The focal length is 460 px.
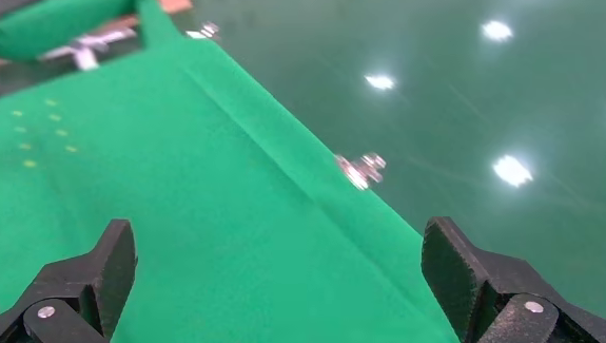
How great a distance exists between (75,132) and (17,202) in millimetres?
184

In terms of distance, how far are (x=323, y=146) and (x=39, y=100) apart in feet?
2.06

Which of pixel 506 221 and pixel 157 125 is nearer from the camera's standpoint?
pixel 506 221

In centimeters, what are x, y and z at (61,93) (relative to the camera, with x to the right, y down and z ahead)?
(-51.9, -16.9, 94.8)

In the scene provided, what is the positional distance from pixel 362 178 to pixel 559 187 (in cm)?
25.6

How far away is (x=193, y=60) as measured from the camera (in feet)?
3.29

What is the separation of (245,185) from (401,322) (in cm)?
31.3

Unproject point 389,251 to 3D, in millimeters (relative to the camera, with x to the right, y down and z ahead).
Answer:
(110, 104, 603)

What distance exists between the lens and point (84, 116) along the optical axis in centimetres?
88.3

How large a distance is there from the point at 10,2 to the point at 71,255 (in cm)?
103.9

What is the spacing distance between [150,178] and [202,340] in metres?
0.31

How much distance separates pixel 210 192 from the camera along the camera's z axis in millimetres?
709

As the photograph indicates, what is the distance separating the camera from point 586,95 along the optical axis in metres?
0.79

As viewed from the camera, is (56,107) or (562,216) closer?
(562,216)

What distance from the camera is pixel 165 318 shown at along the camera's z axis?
1.815ft

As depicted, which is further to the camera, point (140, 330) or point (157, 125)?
point (157, 125)

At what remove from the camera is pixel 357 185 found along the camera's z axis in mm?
688

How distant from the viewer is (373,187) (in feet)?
2.26

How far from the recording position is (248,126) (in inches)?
32.52

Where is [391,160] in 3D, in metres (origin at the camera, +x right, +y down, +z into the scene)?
(0.131, -0.014, 0.716)

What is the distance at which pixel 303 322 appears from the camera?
1.760ft
